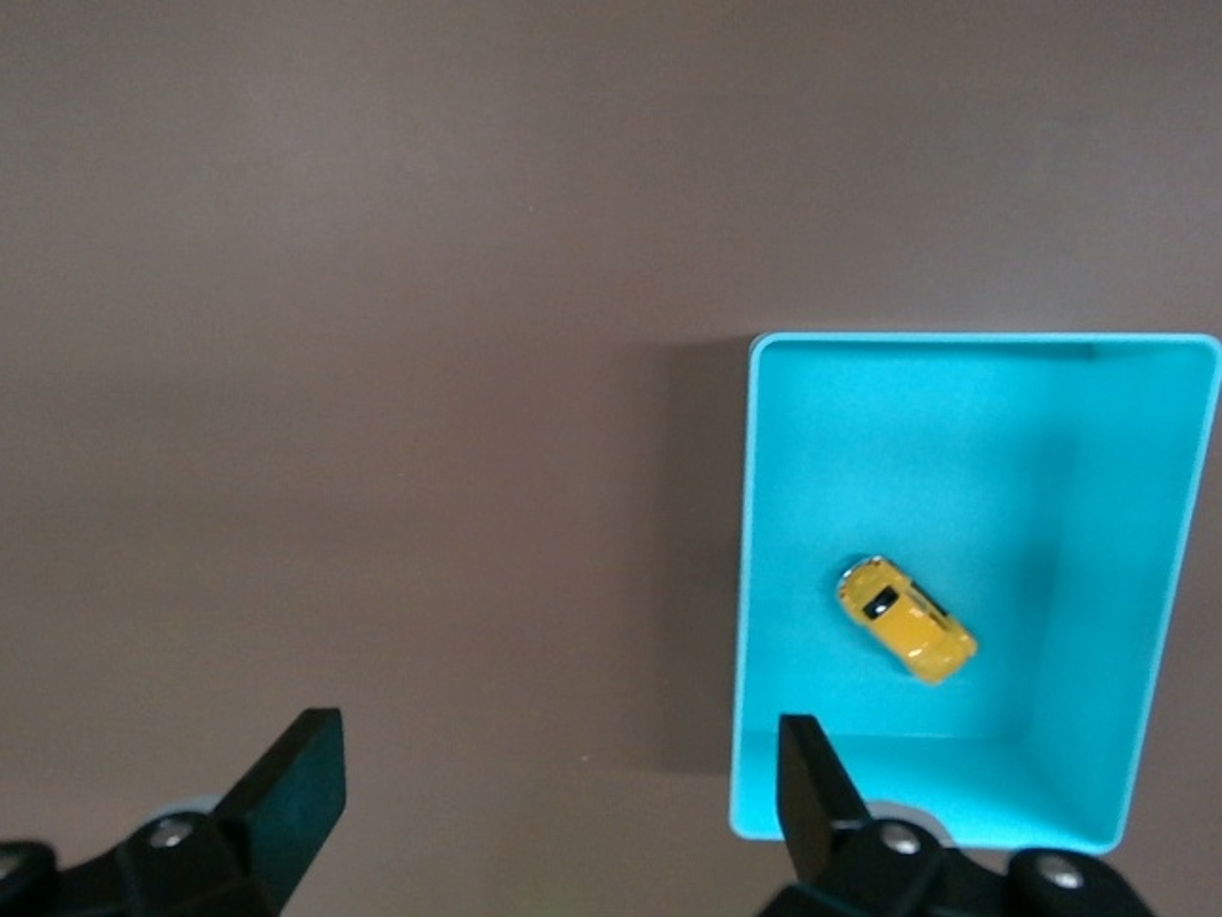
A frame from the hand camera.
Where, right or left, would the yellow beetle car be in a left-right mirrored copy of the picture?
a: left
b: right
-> a
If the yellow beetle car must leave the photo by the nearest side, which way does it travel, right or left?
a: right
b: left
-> a
